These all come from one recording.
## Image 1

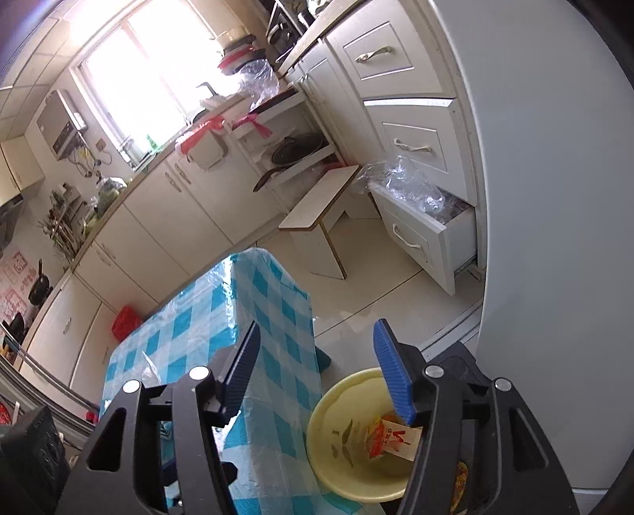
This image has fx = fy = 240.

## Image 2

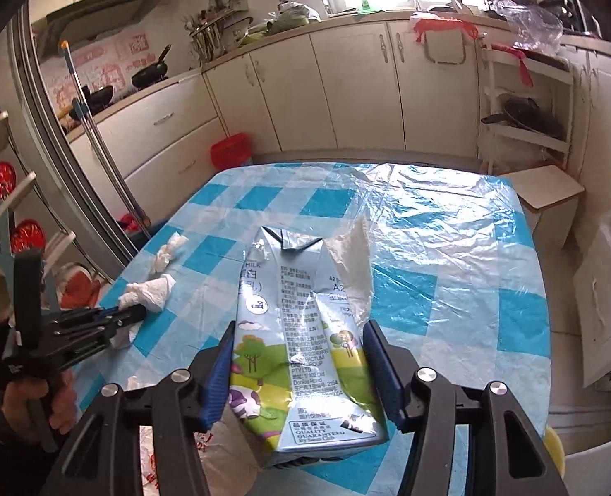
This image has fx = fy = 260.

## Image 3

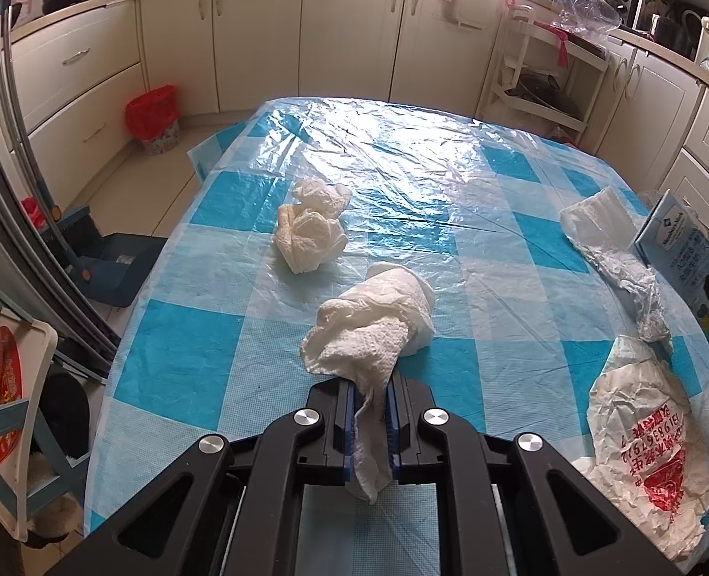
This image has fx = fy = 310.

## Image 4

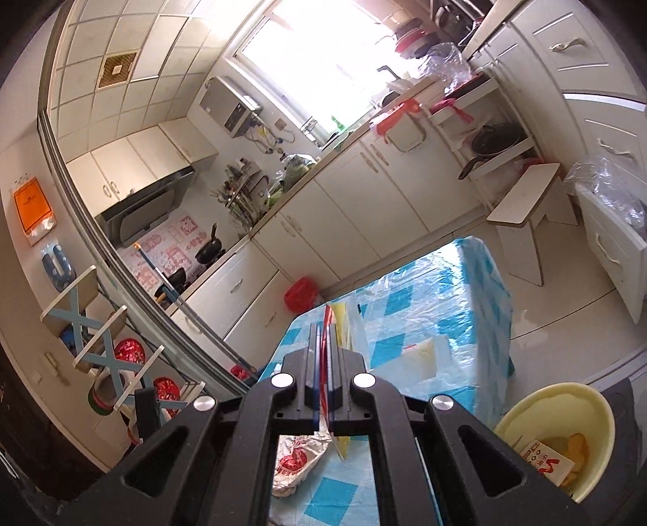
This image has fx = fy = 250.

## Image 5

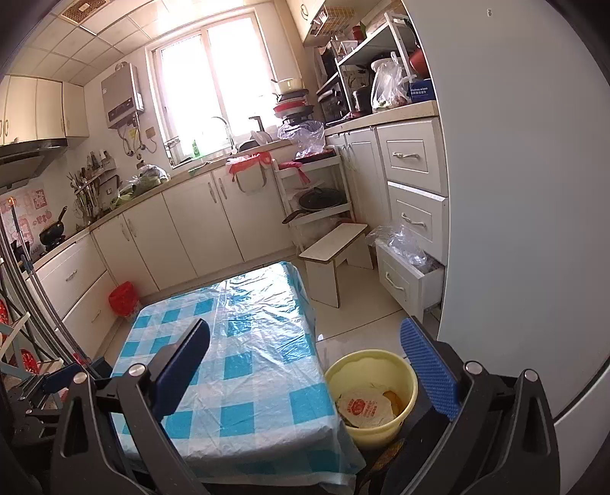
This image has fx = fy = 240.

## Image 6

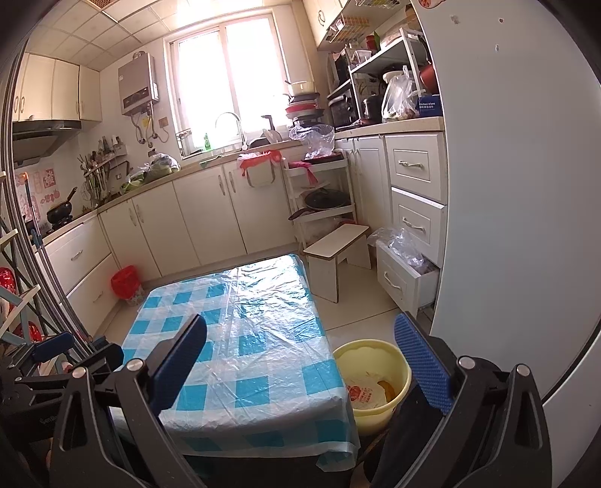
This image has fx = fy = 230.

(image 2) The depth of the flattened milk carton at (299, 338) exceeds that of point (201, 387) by 3.2 cm.
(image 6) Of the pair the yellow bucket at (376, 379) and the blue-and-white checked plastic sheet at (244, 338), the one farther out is the yellow bucket.
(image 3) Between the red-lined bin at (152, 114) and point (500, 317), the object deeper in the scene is the red-lined bin at (152, 114).
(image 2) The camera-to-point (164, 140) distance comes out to 114.9 cm.
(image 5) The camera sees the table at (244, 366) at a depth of 36.2 cm.
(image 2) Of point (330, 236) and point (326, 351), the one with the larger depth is point (330, 236).
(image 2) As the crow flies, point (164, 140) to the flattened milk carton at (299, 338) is 144.4 cm.
